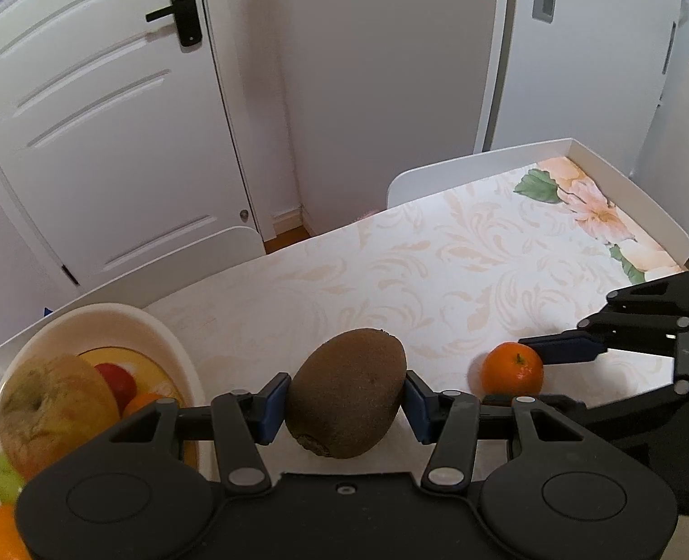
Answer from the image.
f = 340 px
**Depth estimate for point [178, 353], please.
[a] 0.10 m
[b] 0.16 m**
b

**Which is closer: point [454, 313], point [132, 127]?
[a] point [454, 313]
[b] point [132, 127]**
a

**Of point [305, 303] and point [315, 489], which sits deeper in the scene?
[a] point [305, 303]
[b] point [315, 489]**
a

